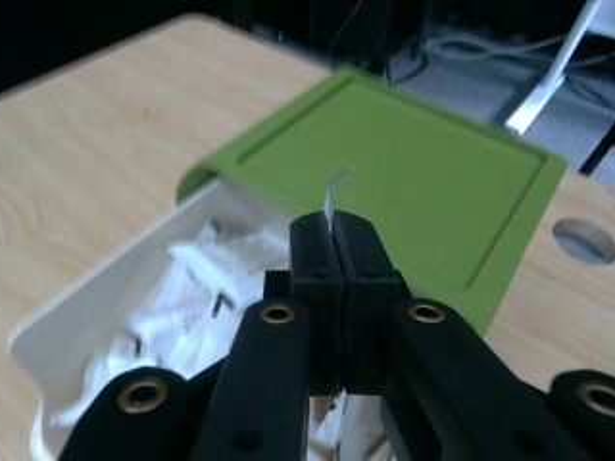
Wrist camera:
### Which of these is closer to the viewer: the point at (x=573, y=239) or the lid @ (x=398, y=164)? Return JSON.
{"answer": "lid @ (x=398, y=164)"}

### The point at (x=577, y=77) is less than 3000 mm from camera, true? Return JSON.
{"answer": true}

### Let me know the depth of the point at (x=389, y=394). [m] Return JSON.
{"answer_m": 0.081}

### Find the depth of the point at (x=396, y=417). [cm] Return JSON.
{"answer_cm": 7.5}

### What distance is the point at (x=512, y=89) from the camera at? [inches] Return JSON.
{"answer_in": 66.5}

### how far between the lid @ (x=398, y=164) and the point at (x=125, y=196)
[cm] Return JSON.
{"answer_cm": 24.7}

